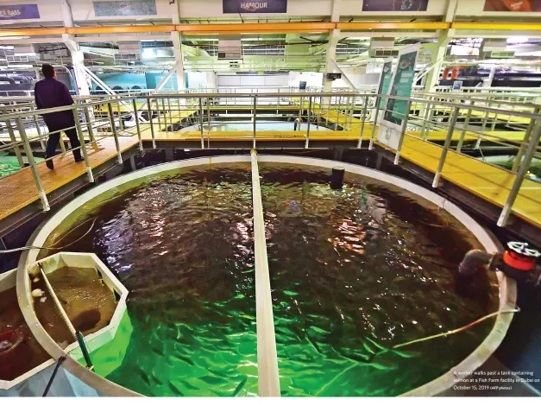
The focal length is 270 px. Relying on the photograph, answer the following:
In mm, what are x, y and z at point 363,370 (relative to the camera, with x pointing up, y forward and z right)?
(-928, 1513, 518)

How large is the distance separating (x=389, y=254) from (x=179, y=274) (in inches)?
70.5

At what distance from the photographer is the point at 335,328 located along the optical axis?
1.73m

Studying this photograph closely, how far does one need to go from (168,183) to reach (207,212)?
1153 millimetres

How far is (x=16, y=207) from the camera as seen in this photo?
2.25 m

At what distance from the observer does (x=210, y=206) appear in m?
3.23

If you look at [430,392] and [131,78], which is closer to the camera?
[430,392]

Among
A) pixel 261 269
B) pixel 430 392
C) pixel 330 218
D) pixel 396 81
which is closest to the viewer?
pixel 430 392

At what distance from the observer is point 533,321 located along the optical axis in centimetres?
164

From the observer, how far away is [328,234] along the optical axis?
2673mm

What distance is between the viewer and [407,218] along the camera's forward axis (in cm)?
298

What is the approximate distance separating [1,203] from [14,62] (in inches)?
405

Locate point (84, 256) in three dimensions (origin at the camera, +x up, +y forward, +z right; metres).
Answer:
(-0.44, 2.17, -1.51)

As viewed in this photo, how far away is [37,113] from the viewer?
8.09ft

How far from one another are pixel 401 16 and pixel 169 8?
645 cm

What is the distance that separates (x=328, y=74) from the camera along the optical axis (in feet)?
25.3

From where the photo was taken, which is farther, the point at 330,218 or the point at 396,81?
the point at 396,81

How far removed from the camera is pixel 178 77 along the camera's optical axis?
8171mm

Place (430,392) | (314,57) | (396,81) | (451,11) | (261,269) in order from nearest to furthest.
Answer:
(430,392)
(261,269)
(396,81)
(451,11)
(314,57)

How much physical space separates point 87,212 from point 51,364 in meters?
2.05

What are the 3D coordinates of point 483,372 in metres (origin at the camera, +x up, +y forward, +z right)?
(-0.87, 1.41, 1.10)

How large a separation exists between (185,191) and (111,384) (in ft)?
8.39

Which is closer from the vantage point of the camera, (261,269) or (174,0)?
(261,269)
